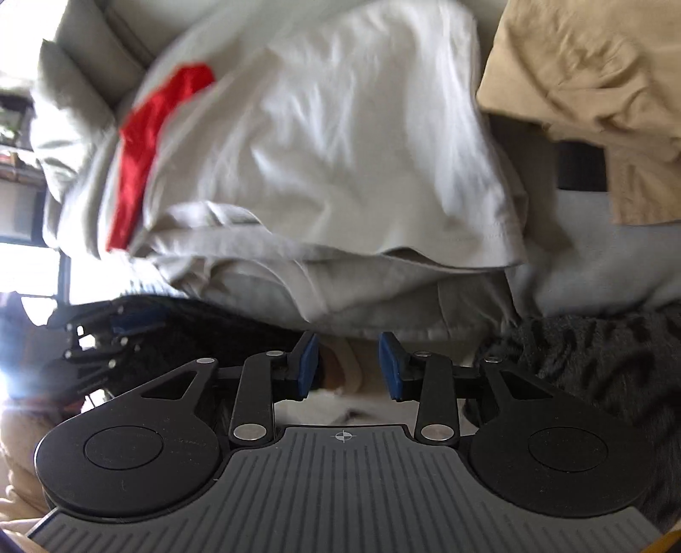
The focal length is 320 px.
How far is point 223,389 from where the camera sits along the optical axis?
8.1cm

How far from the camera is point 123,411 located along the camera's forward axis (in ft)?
0.183

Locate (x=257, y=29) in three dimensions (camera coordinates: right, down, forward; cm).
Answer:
(-14.2, -39.9, 37.5)

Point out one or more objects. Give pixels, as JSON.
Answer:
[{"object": "tan garment", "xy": [596, 85]}, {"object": "dark striped fabric", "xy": [617, 362]}]

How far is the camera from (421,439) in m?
0.058

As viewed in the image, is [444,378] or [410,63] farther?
[410,63]

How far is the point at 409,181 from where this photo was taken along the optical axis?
0.624 feet

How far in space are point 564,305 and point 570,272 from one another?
1.8 cm

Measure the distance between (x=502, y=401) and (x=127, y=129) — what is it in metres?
0.584

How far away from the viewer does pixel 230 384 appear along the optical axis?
0.081 metres

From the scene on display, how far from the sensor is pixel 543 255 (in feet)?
0.477

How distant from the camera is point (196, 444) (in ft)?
0.168

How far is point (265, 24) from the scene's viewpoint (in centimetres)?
36.5

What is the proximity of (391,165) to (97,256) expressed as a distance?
784mm

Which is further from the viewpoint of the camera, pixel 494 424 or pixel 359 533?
pixel 494 424

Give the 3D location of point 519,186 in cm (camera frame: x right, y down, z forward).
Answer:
(9.6, -5.1, 15.0)

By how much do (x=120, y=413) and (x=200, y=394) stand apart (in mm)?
22

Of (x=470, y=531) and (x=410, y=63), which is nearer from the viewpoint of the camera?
(x=470, y=531)
